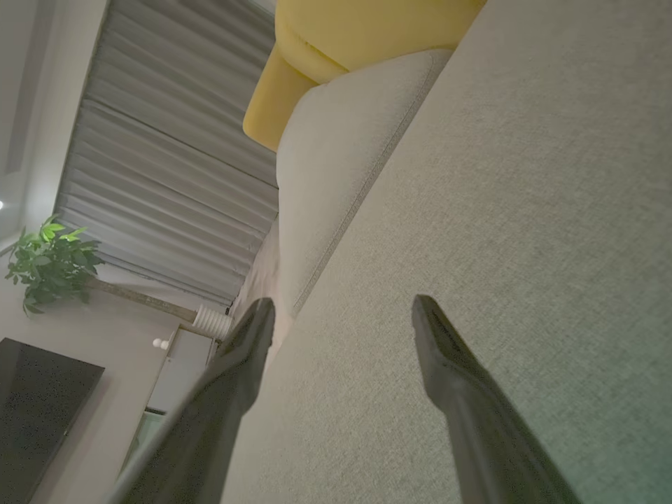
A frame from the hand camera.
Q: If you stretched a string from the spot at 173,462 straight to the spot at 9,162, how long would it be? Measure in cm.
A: Around 406.6 centimetres, point to point.
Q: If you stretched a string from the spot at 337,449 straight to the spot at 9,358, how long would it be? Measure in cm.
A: Around 312.5 centimetres, point to point.
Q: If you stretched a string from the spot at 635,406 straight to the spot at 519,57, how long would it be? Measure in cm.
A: Around 24.2 centimetres, point to point.
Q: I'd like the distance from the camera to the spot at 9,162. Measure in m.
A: It's 2.931 metres away.
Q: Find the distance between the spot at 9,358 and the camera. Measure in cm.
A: Its depth is about 228.6 centimetres.
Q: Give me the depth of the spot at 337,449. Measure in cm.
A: Depth: 23.1 centimetres.
